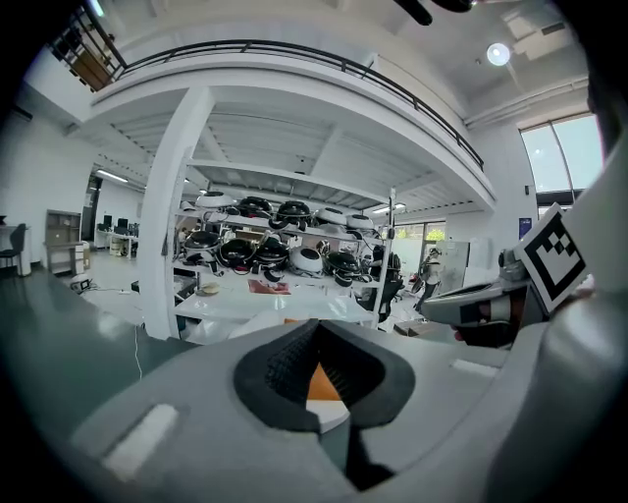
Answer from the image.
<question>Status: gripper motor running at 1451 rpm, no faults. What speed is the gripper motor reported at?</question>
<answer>The gripper motor is reported at 1451 rpm.</answer>
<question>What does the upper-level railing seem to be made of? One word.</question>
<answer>Metal</answer>
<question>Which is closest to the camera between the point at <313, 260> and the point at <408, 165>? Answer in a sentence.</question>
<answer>Pretty sure it's the point at <313, 260>.</answer>
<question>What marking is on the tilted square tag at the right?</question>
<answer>A black-and-white blocky marker pattern</answer>
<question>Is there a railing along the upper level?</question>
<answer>Yes, there is.</answer>
